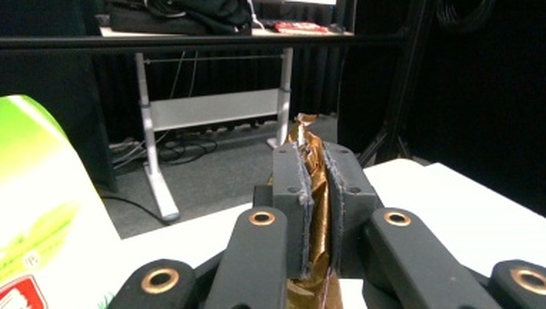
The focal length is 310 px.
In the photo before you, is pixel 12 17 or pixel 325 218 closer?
pixel 325 218

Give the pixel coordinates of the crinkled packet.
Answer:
[309, 138]

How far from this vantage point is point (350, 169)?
0.091 m

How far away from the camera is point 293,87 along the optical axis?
2082 millimetres

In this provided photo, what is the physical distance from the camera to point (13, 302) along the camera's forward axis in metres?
0.104

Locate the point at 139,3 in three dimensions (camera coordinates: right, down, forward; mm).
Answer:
(-413, -467, 961)

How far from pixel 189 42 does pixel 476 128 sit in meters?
1.100

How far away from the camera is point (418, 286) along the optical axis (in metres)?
0.051

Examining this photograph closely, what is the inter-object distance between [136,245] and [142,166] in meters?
1.436

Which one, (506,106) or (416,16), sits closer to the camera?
(506,106)

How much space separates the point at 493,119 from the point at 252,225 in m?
1.349

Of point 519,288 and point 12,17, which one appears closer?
point 519,288

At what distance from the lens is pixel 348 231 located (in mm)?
80

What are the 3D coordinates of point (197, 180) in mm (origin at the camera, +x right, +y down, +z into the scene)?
(-376, 132, 1574)

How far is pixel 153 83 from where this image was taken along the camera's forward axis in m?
1.483

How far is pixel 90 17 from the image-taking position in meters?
1.063

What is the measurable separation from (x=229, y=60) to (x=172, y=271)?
1689 millimetres

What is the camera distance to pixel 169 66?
151.0 centimetres
